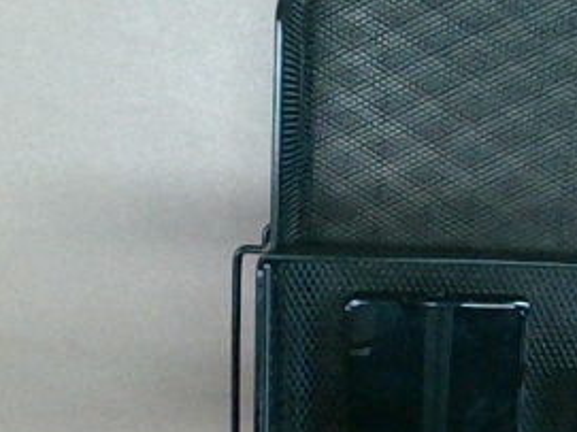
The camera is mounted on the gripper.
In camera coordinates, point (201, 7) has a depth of 17.3 inches.
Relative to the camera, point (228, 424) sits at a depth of 18.2 inches.
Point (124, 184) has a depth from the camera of 17.8 inches.
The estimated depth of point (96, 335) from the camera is 18.2 inches.
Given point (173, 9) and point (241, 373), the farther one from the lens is point (173, 9).
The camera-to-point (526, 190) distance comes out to 17.1 inches.
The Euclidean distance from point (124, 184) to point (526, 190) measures 8.4 inches.
